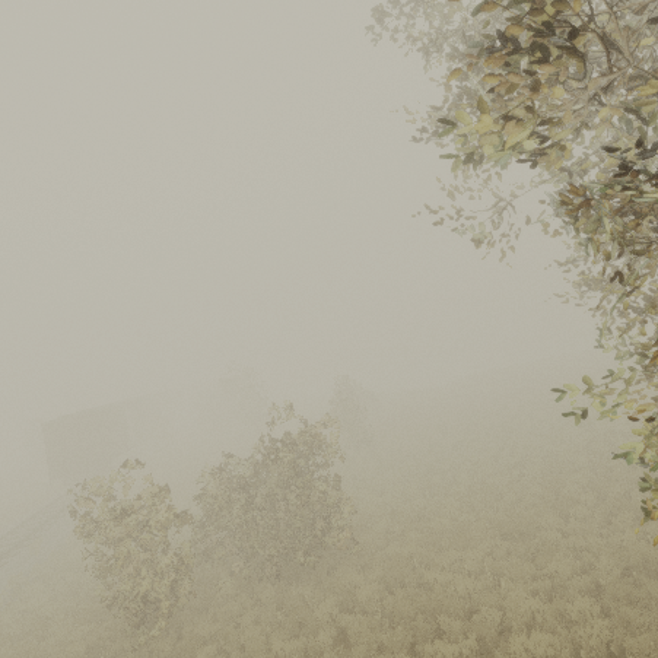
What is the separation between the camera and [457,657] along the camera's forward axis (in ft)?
30.9

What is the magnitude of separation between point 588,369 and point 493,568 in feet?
94.8

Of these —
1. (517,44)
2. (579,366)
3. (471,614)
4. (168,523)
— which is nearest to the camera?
(517,44)

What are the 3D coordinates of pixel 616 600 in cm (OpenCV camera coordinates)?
(549, 514, 937)

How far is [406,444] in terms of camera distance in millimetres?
25827

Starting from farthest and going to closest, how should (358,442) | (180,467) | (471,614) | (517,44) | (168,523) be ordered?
(180,467) → (358,442) → (168,523) → (471,614) → (517,44)

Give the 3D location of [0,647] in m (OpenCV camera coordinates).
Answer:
(-8.48, 8.16, 12.68)

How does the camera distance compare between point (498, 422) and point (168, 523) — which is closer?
point (168, 523)

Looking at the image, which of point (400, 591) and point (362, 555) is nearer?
point (400, 591)

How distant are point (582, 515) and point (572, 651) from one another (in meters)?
5.57

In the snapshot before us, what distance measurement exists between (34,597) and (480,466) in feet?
54.1

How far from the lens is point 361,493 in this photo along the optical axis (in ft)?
62.2

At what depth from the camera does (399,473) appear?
20.7 m

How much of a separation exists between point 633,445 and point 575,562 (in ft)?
31.6

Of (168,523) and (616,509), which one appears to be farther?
(616,509)

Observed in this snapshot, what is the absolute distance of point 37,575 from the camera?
1804 cm

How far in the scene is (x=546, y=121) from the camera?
11.0 ft

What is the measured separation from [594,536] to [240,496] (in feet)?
30.3

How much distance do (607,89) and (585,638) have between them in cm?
925

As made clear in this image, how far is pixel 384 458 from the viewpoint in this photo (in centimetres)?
2407
